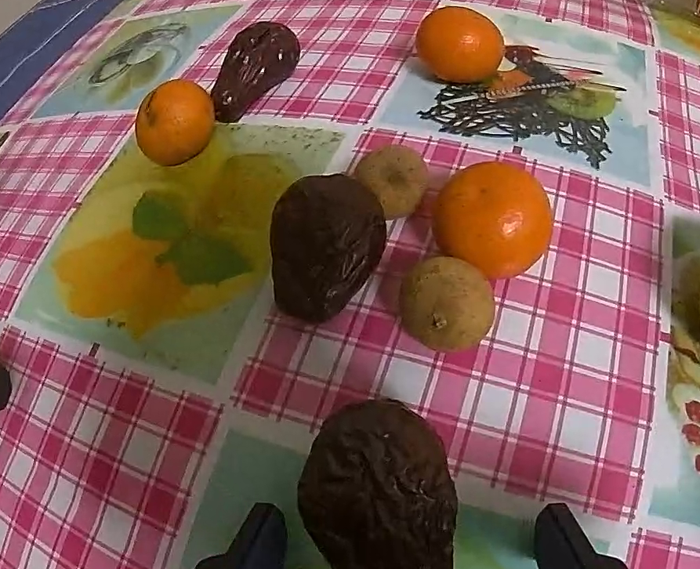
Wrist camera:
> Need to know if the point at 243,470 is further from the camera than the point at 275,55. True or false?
false
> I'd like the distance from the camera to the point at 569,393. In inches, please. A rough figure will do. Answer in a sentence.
The range from the camera to the point at 569,393 is 5 in.
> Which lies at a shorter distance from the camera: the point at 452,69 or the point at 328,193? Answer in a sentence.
The nearer to the camera, of the point at 452,69 and the point at 328,193, is the point at 328,193.
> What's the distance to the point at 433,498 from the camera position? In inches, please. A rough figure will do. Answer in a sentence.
The range from the camera to the point at 433,498 is 4 in.
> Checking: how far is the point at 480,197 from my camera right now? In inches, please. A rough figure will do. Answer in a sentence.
The camera sees the point at 480,197 at a depth of 5 in.
